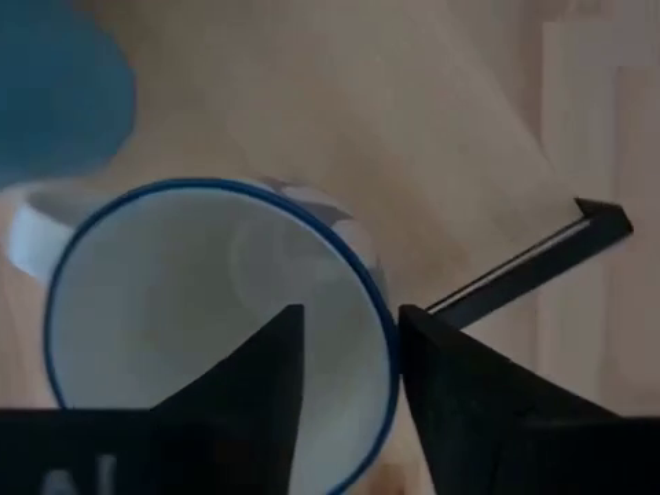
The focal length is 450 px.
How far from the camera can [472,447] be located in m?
0.069

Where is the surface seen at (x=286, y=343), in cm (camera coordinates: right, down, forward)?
(-0.8, 1.8, 8.2)

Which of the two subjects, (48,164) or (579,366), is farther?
(579,366)

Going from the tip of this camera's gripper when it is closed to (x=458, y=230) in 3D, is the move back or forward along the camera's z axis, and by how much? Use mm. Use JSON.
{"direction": "forward", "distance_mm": 69}

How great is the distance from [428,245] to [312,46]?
3.55 inches

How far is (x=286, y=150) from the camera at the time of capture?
180 millimetres

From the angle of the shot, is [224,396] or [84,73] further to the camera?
[84,73]

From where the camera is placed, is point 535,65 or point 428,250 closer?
point 428,250

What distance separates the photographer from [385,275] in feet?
0.602

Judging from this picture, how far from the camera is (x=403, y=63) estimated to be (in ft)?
0.560

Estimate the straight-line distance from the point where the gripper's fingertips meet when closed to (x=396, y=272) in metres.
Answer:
0.077

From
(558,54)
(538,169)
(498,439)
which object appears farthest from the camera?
(558,54)

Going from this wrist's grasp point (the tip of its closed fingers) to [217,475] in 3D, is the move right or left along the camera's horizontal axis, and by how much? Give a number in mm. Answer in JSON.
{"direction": "left", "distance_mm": 17}

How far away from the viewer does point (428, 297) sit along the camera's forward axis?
0.603ft

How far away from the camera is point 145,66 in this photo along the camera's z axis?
0.180 m

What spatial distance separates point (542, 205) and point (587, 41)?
188mm

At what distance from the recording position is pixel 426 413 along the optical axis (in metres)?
0.087

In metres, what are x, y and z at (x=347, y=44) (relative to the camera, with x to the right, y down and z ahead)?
(0.006, -0.078, 0.171)

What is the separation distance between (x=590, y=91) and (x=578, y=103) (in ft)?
0.034

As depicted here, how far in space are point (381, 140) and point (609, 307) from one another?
0.246m

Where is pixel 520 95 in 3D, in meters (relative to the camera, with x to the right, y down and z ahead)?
(0.128, -0.102, 0.303)

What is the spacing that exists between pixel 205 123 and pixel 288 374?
13.3cm

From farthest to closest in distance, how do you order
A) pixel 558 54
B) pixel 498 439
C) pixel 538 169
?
pixel 558 54, pixel 538 169, pixel 498 439

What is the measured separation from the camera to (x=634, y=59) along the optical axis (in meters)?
0.292

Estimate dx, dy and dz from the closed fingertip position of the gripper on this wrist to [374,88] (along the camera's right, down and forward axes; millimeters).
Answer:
(10, -81, 63)

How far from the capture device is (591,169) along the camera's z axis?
0.306m

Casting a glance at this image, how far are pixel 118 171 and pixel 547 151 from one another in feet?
0.883
